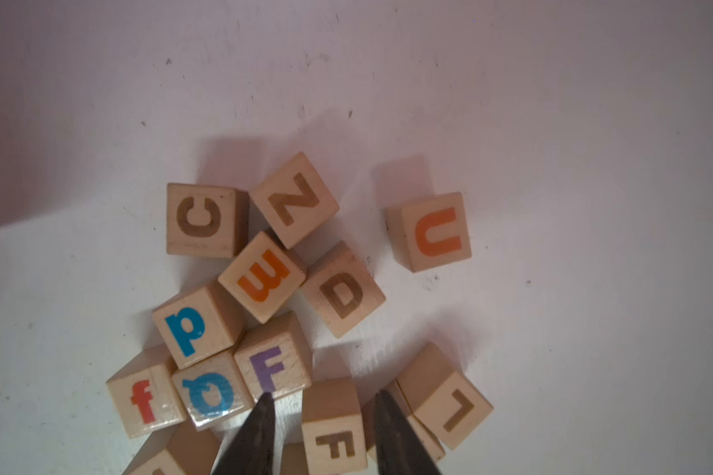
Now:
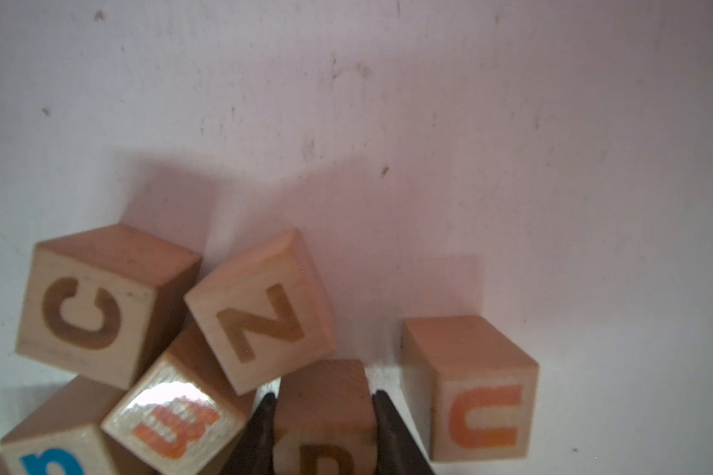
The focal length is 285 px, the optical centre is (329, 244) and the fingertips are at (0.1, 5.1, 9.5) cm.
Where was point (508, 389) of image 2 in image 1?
[446, 211]
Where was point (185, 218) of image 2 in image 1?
[235, 169]
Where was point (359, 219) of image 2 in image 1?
[341, 147]
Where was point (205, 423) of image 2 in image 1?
[276, 271]
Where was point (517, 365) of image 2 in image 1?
[448, 196]
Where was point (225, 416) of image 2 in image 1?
[289, 268]
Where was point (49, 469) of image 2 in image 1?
[183, 323]
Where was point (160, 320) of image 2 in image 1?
[239, 217]
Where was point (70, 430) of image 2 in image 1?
[193, 293]
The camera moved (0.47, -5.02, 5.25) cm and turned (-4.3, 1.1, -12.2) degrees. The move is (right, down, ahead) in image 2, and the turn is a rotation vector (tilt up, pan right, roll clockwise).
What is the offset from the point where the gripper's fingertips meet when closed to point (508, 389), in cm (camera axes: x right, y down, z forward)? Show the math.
In image 1: (446, 211)
Lens distortion: small
With the camera's turn undone = (446, 211) rotated by (4.3, -1.1, 12.2) degrees = (447, 215)
Shift in y = 215 − 389 = -174 px
Pixels from centre = 215 − 244 = -29 px
Depth = (focal length × move down − pixels from centre × move ahead) ÷ shift = (285 × (-5.02) − (-29) × 5.25) ÷ (-174) = (-1430.7 − (-152.25)) ÷ (-174) = -1278.45 ÷ (-174) = 7.3 cm
Right of the camera ≈ 4.6 cm
Down from the camera ≈ 3.5 cm
Offset = (right, down, depth) − fingertips = (4.6, 3.5, 7.3) − (0.1, 5.1, 9.5) = (4.5, -1.6, -2.2) cm
Between the fingers? no
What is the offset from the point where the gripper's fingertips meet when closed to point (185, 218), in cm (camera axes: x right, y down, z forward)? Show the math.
In image 1: (235, 169)
Lens distortion: small
With the camera's turn undone = (235, 169) rotated by (4.3, -1.1, 12.2) degrees = (247, 126)
Shift in y = 126 − 218 = -92 px
Pixels from centre = 126 − 244 = -118 px
Depth = (focal length × move down − pixels from centre × move ahead) ÷ shift = (285 × (-5.02) − (-118) × 5.25) ÷ (-92) = (-1430.7 − (-619.5)) ÷ (-92) = -811.2 ÷ (-92) = 8.8 cm
Right of the camera = (x − centre x) × depth ÷ focal length = (185 − 329) × 8.8 ÷ 285 = -4.4 cm
Down from the camera = (y − centre y) × depth ÷ focal length = (218 − 244) × 8.8 ÷ 285 = -0.8 cm
Offset = (right, down, depth) − fingertips = (-4.4, -0.8, 8.8) − (0.1, 5.1, 9.5) = (-4.5, -5.9, -0.7) cm
Between the fingers? no
